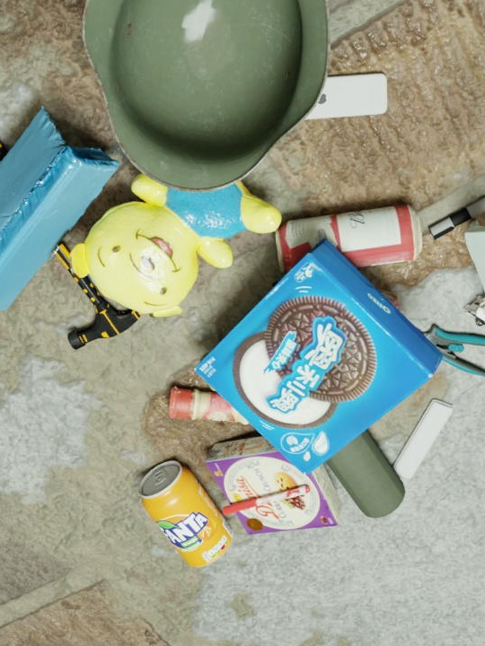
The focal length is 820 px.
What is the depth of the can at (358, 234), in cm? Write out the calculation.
Endpoints: (277, 251), (421, 231)
Actual span ≈ 17.4 cm
Apparent span = √((421 - 277)² + (251 - 231)²) = 145 px
Distance = focal length · actual span / apparent span = 820 · 17.4 / 145 = 98.4 cm
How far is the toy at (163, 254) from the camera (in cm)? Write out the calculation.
Endpoints: (240, 182), (126, 309)
Actual span ≈ 19.6 cm
Apparent span = √((240 - 126)² + (309 - 182)²) = 171 px
Distance = focal length · actual span / apparent span = 820 · 19.6 / 171 = 94.0 cm
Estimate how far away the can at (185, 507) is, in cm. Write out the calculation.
Endpoints: (150, 468), (218, 558)
Actual span ≈ 15.6 cm
Apparent span = √((218 - 150)² + (558 - 468)²) = 113 px
Distance = focal length · actual span / apparent span = 820 · 15.6 / 113 = 113.2 cm
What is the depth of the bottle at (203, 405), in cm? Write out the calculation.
Endpoints: (168, 414), (248, 421)
Actual span ≈ 10.6 cm
Apparent span = √((248 - 168)² + (421 - 414)²) = 80 px
Distance = focal length · actual span / apparent span = 820 · 10.6 / 80 = 108.7 cm
